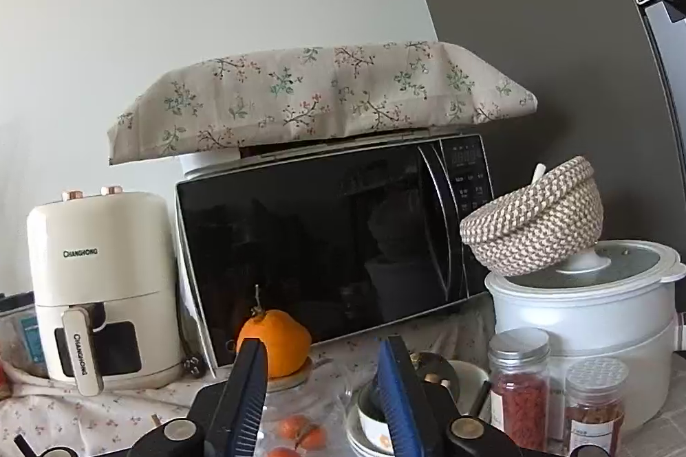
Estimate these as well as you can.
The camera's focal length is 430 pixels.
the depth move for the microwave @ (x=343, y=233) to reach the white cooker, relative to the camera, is closer
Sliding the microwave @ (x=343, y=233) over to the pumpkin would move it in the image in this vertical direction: down.
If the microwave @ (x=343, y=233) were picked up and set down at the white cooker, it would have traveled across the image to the right.
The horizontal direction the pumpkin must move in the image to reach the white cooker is right.
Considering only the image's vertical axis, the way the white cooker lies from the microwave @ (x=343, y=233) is down.
